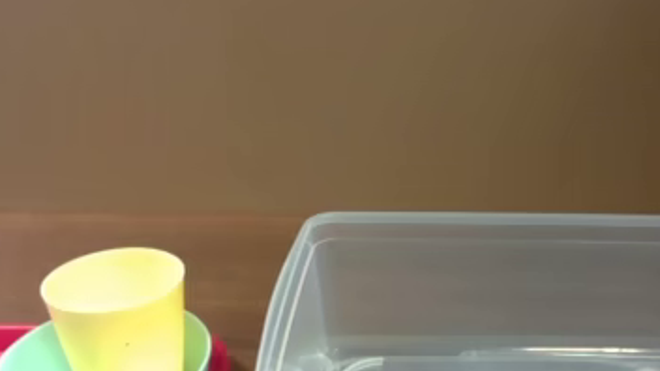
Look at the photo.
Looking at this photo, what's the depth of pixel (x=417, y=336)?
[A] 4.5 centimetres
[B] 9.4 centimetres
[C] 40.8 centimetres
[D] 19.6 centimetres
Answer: C
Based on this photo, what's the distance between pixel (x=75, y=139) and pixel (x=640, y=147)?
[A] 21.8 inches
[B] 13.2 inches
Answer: A
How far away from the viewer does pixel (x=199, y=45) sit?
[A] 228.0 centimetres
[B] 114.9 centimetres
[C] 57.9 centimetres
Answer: C
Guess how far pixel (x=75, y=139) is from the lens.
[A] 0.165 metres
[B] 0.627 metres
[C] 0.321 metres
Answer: B
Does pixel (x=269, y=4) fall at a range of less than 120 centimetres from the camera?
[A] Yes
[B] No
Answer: A
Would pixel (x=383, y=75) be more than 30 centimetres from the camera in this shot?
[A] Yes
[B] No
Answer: A
